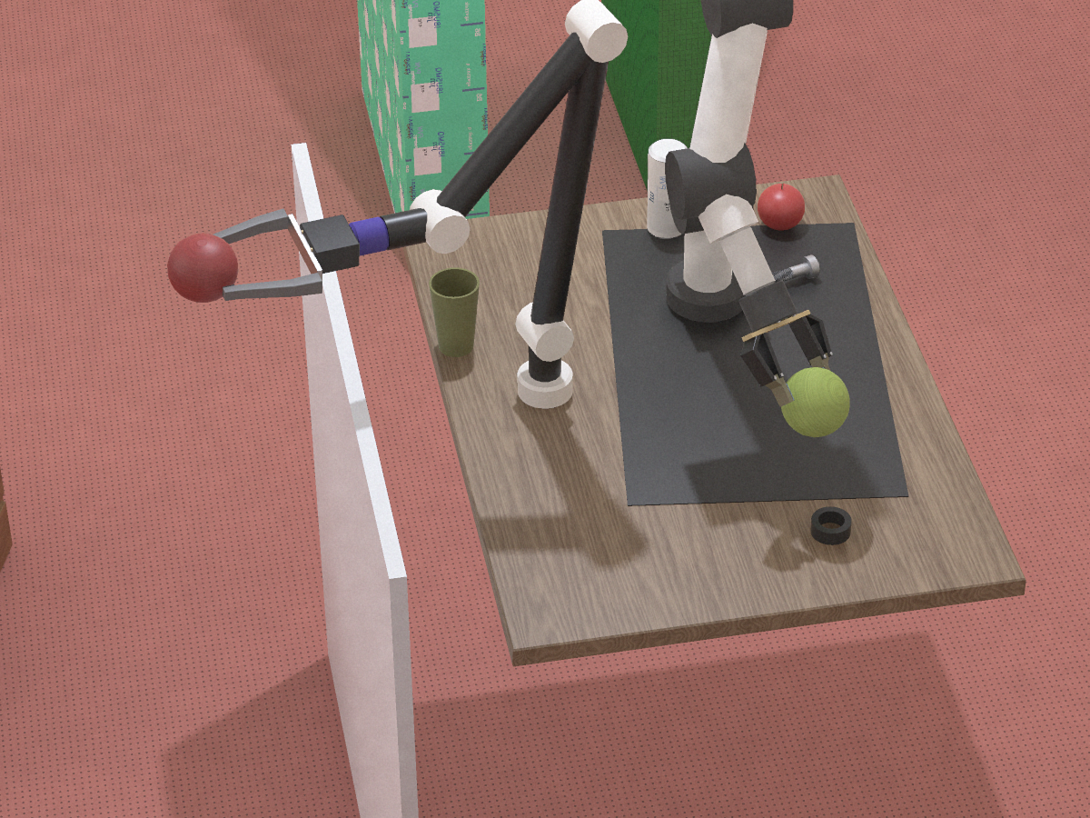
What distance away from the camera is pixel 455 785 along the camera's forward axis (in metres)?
4.49

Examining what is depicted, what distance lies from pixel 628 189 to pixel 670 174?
1938mm

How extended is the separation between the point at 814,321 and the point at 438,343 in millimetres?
531

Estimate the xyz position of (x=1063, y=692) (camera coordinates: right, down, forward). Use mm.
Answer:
(781, 427, 4632)

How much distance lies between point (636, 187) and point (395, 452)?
85.1 centimetres

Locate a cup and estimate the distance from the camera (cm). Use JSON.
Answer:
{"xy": [454, 309], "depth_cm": 392.6}

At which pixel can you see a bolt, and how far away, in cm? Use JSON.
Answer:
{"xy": [799, 270], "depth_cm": 408.8}

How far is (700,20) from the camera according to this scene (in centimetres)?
532.9

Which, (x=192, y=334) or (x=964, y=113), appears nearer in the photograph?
(x=192, y=334)

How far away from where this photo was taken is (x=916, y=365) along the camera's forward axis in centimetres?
396.6

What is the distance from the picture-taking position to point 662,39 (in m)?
5.34

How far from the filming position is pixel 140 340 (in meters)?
5.30

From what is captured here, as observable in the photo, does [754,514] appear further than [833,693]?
No

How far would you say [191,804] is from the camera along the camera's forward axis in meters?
4.47

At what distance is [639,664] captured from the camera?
15.366ft

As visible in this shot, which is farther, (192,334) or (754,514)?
(192,334)

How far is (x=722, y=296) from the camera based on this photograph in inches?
158.30

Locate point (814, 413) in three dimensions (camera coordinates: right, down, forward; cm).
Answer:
(32.0, 0.6, 365.0)

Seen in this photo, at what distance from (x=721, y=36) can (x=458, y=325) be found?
1.820 feet
